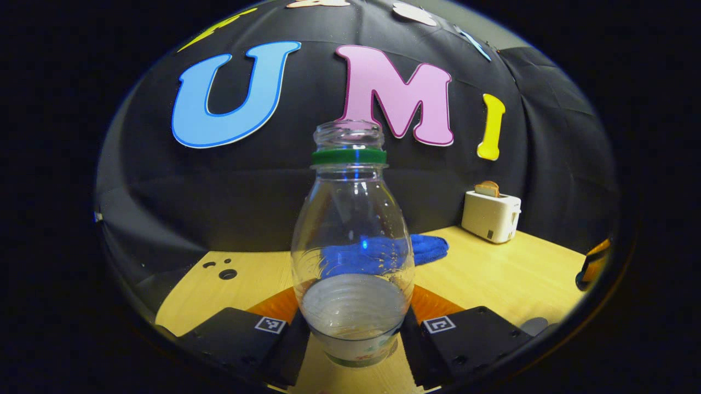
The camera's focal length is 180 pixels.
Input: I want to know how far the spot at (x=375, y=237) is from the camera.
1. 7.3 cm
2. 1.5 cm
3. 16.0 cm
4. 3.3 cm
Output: 1.
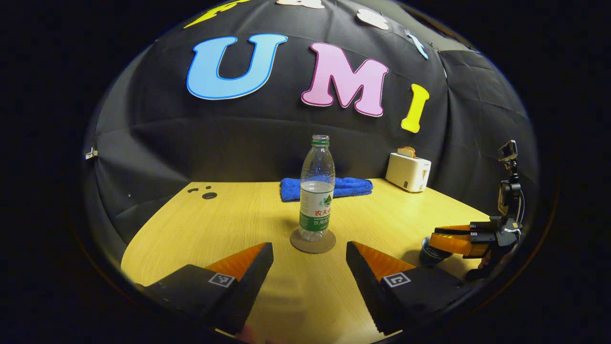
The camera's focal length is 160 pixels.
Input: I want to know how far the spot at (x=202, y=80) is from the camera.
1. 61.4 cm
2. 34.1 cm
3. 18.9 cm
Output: 2.
